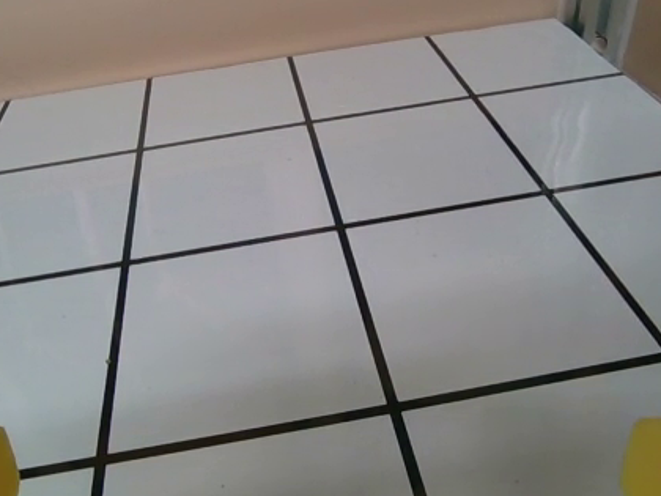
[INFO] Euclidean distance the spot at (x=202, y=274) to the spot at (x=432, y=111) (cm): 17.4
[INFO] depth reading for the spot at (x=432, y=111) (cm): 36.3
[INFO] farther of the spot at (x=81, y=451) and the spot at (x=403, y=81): spot at (x=403, y=81)
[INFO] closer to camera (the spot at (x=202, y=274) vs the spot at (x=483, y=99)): spot at (x=202, y=274)
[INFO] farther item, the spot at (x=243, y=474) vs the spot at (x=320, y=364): spot at (x=320, y=364)
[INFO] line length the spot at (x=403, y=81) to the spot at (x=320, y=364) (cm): 22.8
